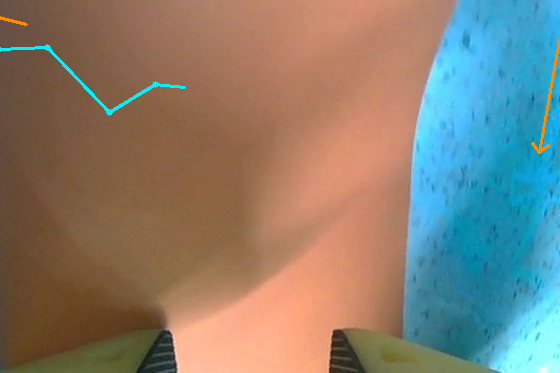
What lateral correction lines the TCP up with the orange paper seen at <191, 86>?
Something like 9 millimetres to the left.
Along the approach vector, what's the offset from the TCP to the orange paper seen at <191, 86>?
Looks like 9 millimetres.
